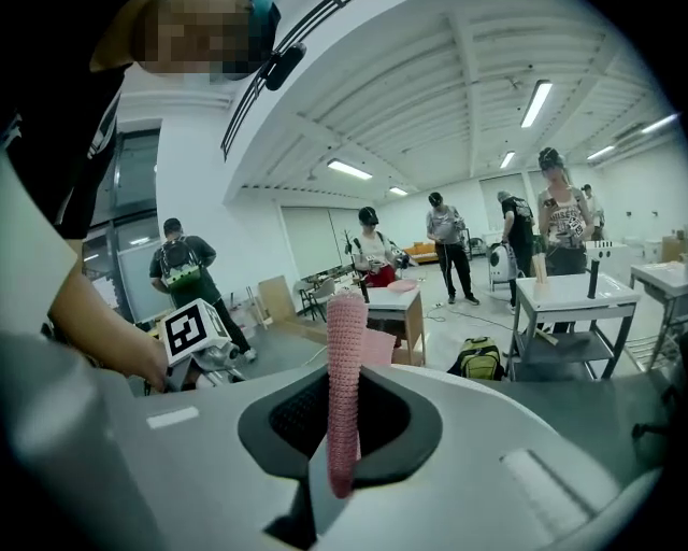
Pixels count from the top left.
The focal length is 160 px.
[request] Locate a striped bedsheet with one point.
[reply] I can't find the striped bedsheet in this picture.
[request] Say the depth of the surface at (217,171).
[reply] 7.7 feet
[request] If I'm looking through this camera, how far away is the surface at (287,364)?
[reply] 4.8 feet
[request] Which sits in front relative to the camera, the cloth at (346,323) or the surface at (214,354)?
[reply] the cloth at (346,323)
